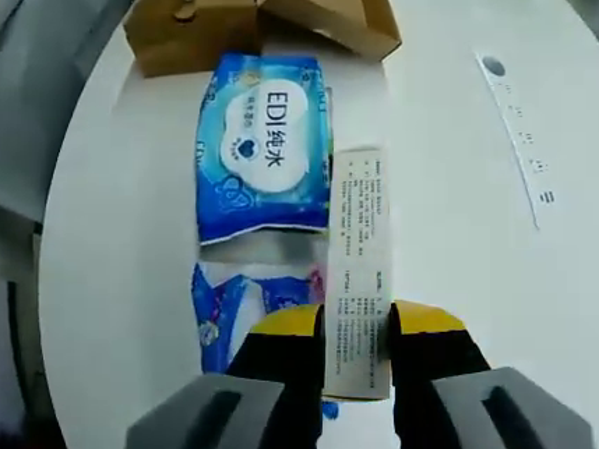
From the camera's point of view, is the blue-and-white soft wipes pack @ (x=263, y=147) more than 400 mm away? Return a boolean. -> false
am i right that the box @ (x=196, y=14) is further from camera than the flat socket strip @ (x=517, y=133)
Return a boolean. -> false
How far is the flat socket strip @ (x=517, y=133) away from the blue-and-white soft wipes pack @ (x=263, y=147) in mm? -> about 307 mm
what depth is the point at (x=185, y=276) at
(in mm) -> about 241 mm
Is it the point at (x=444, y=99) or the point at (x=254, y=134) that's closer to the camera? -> the point at (x=254, y=134)
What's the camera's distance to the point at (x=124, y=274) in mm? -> about 241 mm
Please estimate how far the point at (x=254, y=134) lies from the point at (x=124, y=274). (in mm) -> about 179 mm
